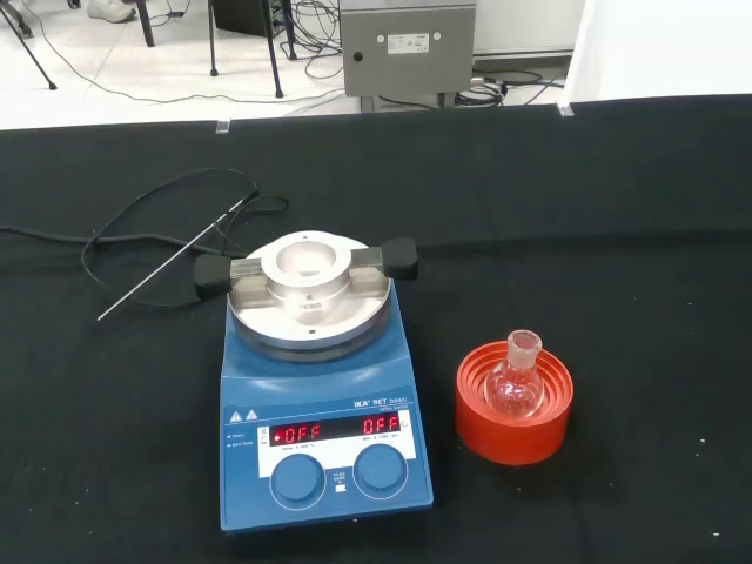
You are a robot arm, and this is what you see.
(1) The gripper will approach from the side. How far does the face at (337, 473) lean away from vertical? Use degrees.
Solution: 71
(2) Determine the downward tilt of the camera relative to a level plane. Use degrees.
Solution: 40
